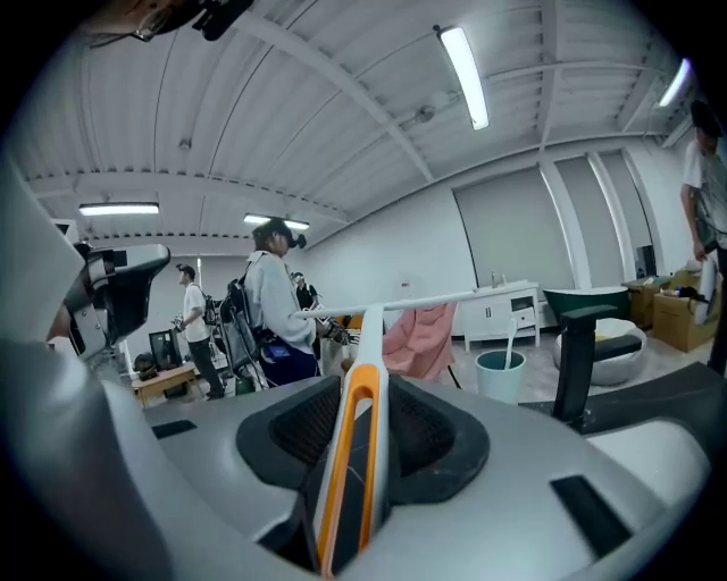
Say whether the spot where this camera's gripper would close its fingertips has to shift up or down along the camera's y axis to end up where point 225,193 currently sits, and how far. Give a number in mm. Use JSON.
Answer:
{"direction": "up", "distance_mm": 1287}

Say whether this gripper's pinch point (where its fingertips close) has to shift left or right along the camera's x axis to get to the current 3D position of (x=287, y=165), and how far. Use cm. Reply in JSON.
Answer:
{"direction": "left", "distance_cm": 97.0}

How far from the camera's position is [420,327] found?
160.9 centimetres

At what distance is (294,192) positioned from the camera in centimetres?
234.6

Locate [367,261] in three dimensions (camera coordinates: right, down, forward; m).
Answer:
(0.034, -0.589, 3.396)

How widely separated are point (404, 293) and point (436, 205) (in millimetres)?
1558

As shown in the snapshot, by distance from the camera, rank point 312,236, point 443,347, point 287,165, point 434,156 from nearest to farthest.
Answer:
1. point 443,347
2. point 287,165
3. point 434,156
4. point 312,236

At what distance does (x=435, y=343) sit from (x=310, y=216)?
10.655 feet

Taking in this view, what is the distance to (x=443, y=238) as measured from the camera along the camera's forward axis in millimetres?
2553

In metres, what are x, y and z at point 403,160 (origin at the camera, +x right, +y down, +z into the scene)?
(0.543, -1.866, 2.075)

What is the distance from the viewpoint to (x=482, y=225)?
7.404 ft

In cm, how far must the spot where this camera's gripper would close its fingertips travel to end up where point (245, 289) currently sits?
77.3

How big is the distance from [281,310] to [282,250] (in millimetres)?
389

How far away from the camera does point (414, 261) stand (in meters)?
2.858

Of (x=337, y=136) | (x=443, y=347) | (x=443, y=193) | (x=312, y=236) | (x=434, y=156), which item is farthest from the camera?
(x=312, y=236)

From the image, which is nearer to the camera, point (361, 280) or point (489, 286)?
point (489, 286)

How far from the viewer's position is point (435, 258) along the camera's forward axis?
2654mm

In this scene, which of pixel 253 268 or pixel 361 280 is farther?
pixel 361 280

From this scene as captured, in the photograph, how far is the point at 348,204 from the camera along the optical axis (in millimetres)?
3097

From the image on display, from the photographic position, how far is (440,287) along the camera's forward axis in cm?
265.3

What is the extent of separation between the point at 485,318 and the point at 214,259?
497.5 cm

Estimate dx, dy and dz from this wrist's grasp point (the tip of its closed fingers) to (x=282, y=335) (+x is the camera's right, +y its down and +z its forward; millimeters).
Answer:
(-339, 131, 551)

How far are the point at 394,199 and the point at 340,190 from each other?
960 millimetres

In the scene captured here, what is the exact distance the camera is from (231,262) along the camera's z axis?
3.224 m

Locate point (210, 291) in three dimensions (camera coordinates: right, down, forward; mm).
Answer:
(-3234, 3, 2862)

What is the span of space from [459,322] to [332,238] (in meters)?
3.182

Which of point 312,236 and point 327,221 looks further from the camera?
point 312,236
